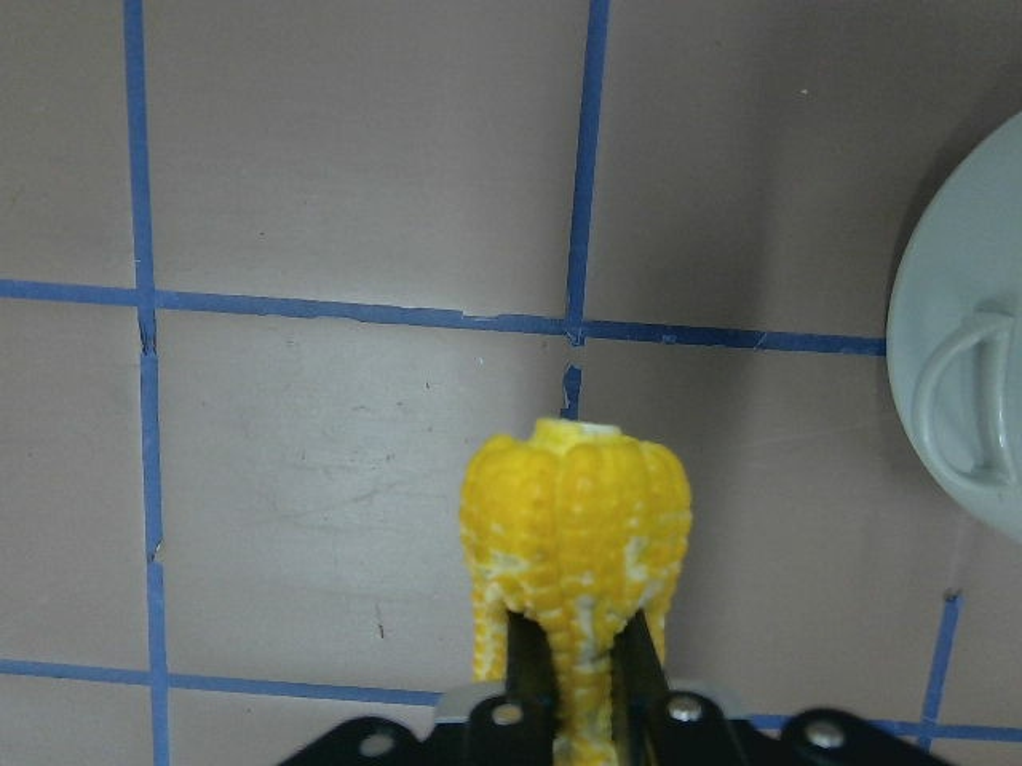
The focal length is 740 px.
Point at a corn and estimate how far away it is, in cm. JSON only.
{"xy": [577, 517], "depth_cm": 13.5}
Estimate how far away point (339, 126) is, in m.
0.39
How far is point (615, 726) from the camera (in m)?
0.13
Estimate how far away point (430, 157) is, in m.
0.39
